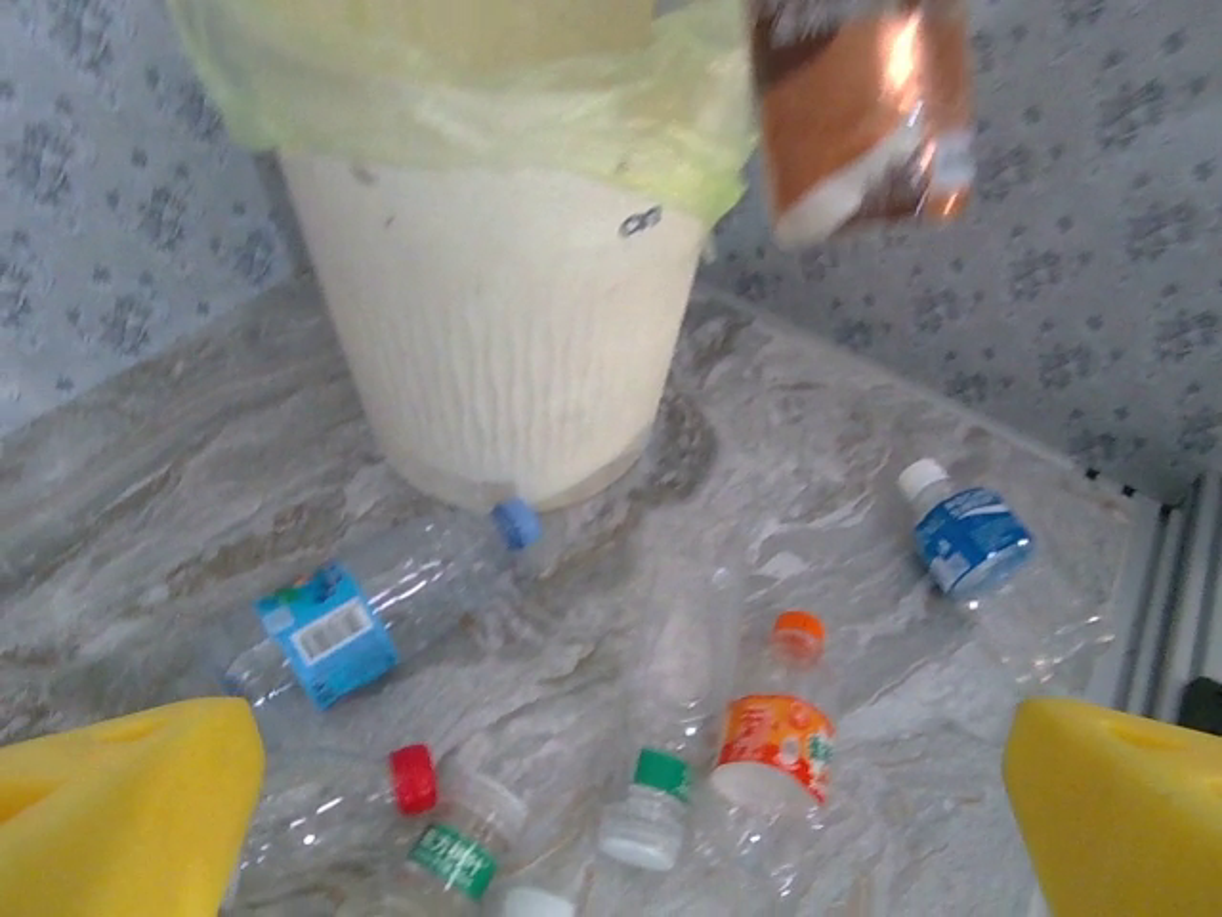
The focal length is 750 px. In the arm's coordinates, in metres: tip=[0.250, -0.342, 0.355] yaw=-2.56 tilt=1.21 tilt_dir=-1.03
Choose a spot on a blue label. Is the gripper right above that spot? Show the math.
Blue label: pixel (319, 619)
Going straight down, the gripper lands: below the image
Offset right in the image ~ -0.141 m
Offset up in the image ~ 0.167 m
Image right, in the arm's axes = (cos(yaw), sin(yaw)) = (cos(-2.56), sin(-2.56)) = (-0.836, -0.549)
Image up, in the arm's axes = (-sin(yaw), cos(yaw)) = (0.549, -0.836)
Move = offset right * image right + offset up * image up = -0.141 * (-0.836, -0.549) + 0.167 * (0.549, -0.836) = (0.210, -0.062) m
Target = tip + move = (0.250, -0.342) + (0.210, -0.062) = (0.460, -0.404) m
Distance to move = sqrt(0.210**2 + (-0.062)**2) = 0.219 m
Lined up (within 0.02 m)? 0.219 >= 0.02, so no
